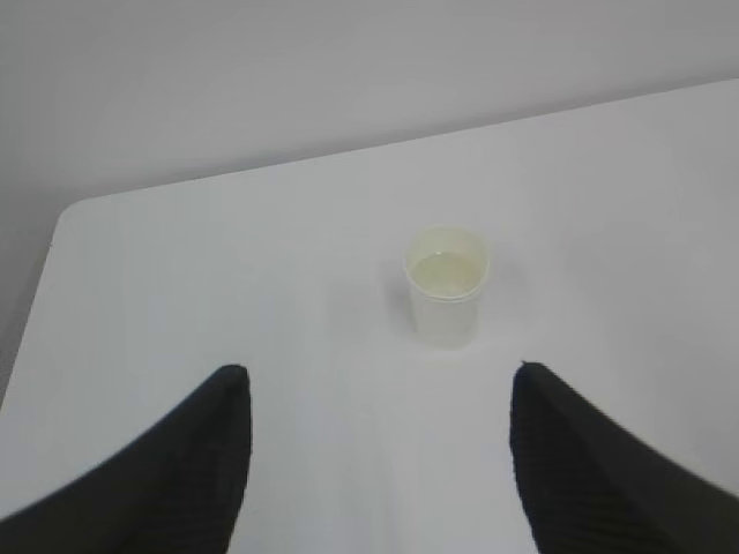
The length of the cup is about 10.0cm.
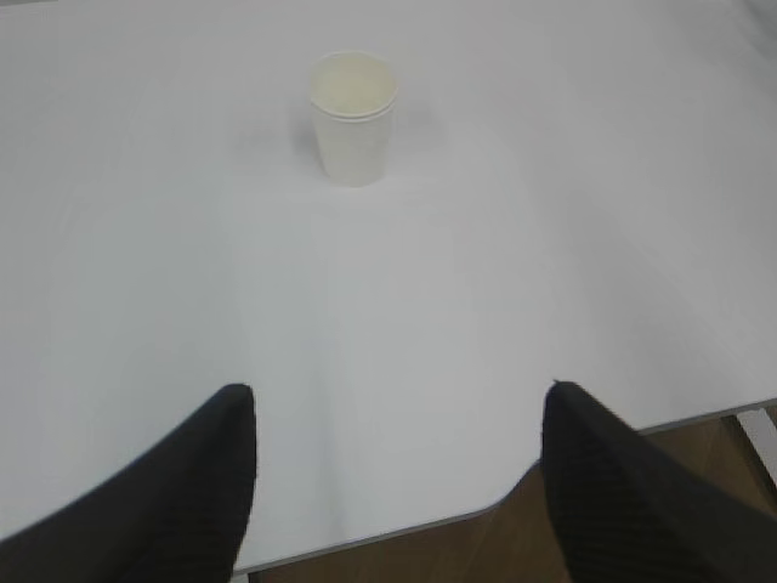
The length of the paper cup is about 10.3cm.
